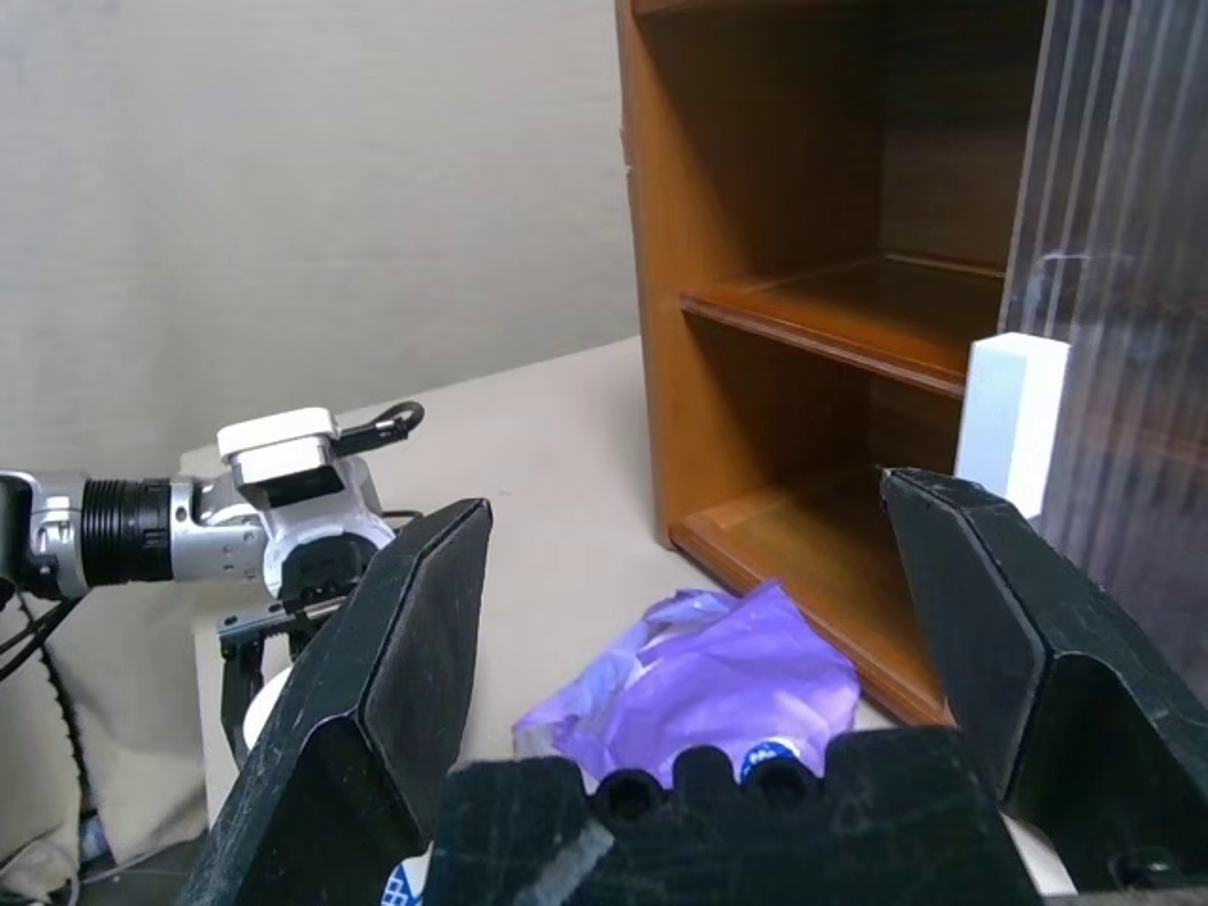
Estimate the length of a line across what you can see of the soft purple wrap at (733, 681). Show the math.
True size ~ 11.9 cm
Opposite edges: (554, 695), (853, 673)
Size in the image = sqrt((853 - 554)**2 + (695 - 673)**2) = 300 px
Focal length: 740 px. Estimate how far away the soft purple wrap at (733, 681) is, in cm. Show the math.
Distance from the camera = focal length * true size / size in the image = 740 * 11.9 / 300 = 29.4 cm
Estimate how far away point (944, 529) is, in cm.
8.7
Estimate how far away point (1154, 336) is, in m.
0.210
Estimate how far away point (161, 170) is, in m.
0.806
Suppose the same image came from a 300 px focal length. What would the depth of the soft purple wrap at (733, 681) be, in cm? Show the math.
Distance from the camera = focal length * true size / size in the image = 300 * 11.9 / 300 = 11.9 cm
